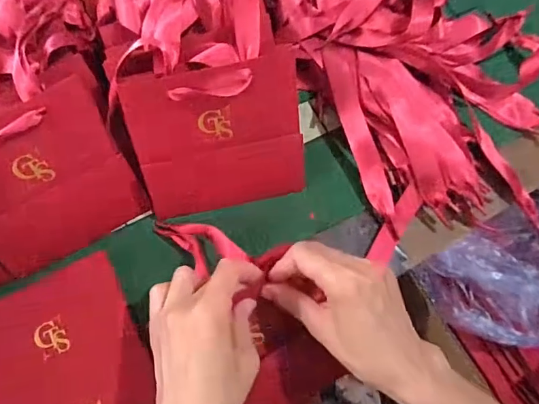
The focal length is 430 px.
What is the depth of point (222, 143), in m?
0.358
